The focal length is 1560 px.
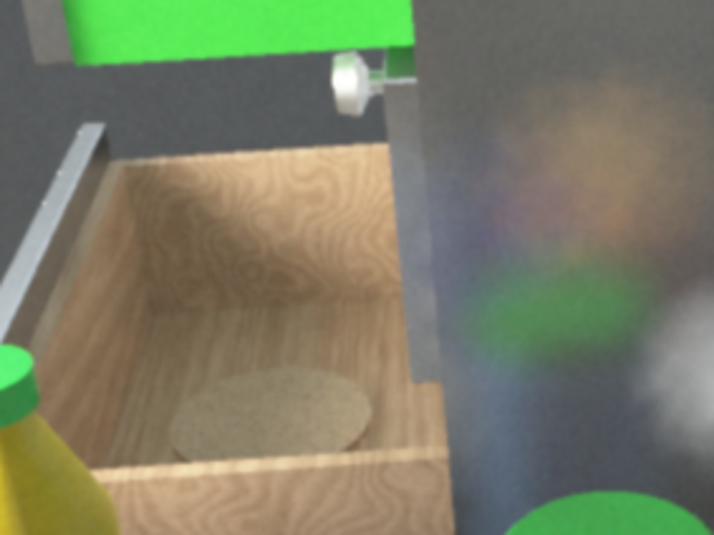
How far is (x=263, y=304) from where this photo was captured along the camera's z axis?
89.7 cm

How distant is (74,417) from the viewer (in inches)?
28.40

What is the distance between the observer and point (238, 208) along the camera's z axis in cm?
87.1

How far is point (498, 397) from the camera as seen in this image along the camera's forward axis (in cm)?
54.7

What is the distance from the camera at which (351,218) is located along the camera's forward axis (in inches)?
34.30

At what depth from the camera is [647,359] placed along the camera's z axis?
538 millimetres

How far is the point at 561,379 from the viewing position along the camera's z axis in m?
0.543

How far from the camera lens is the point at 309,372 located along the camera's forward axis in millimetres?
820
